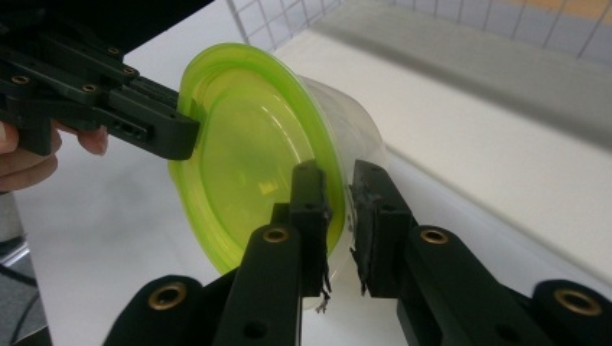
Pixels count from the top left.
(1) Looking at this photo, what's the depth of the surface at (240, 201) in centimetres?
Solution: 15.0 centimeters
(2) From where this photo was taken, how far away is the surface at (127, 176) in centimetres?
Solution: 30.0 centimeters
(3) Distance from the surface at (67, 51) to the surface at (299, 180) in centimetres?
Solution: 15.0 centimeters
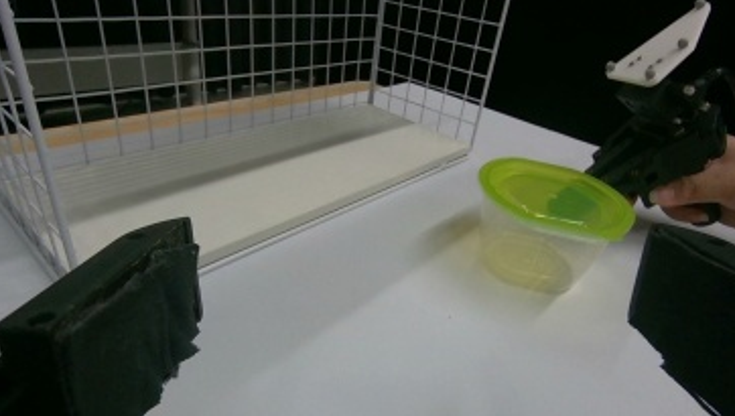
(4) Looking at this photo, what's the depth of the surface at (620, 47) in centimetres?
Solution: 68.6 centimeters
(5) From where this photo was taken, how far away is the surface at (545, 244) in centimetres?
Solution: 28.1 centimeters
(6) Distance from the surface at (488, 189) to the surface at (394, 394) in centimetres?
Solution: 14.8 centimeters
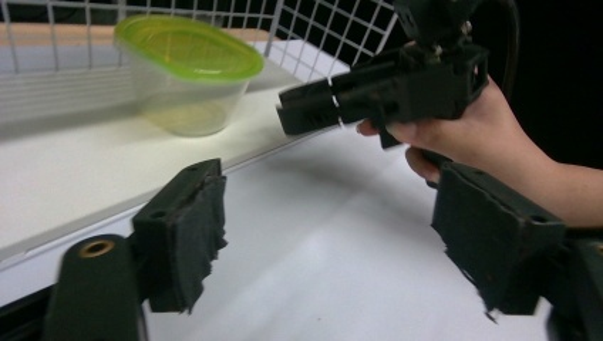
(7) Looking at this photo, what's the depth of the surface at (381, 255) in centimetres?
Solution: 24.3 centimeters
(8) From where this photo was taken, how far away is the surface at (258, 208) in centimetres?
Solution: 23.7 centimeters
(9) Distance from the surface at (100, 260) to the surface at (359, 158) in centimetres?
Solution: 30.2 centimeters
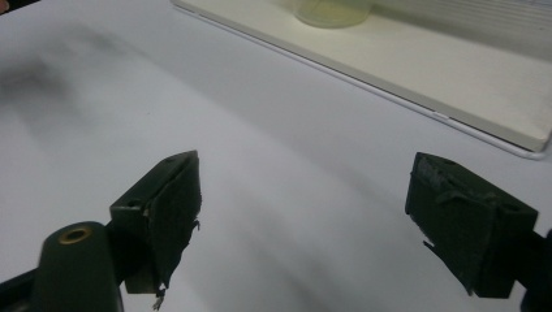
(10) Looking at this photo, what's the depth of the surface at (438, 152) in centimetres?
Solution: 17.9 centimeters
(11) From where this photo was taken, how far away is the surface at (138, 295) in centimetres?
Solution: 14.1 centimeters
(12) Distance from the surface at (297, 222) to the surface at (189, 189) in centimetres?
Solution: 9.0 centimeters
